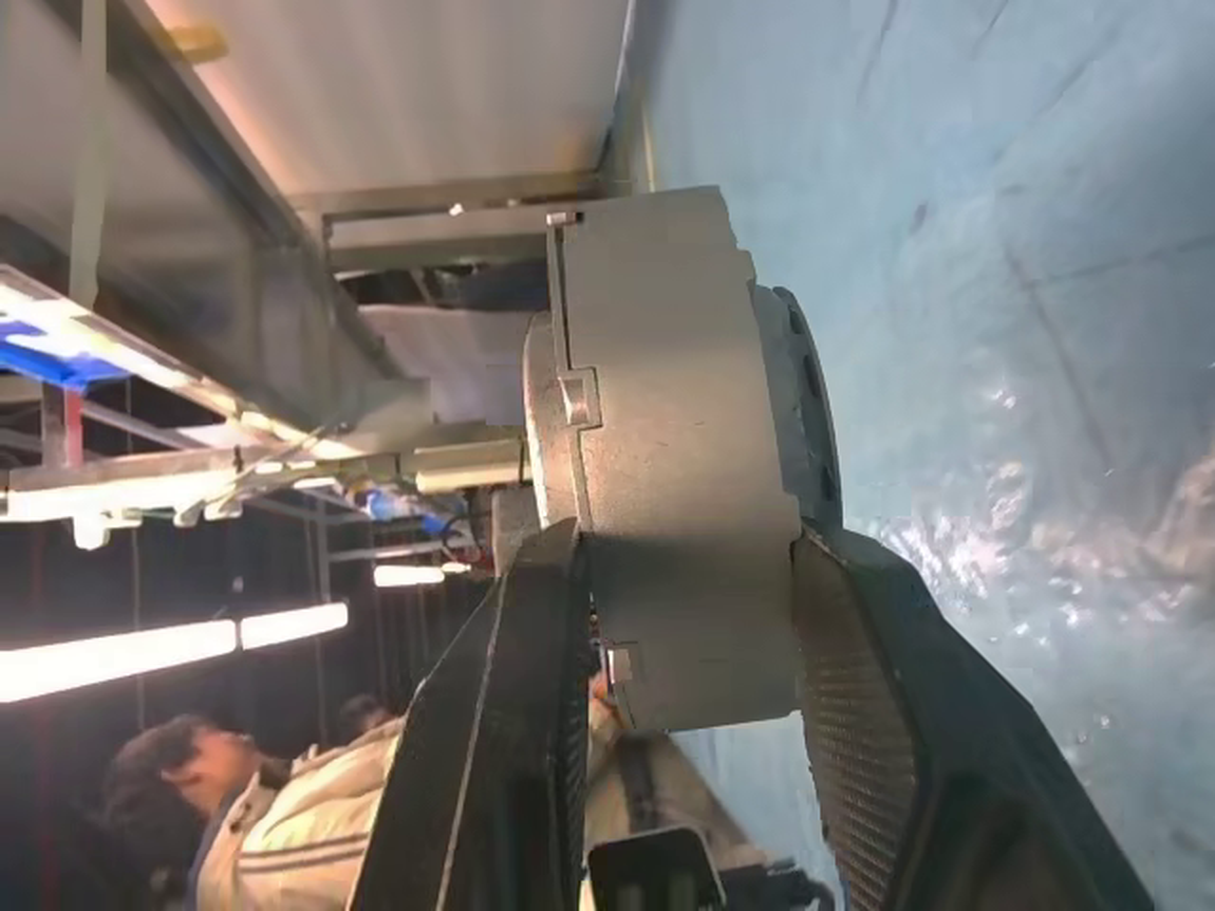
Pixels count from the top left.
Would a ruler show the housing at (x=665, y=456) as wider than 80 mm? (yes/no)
no
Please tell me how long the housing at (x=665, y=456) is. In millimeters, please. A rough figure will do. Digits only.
75
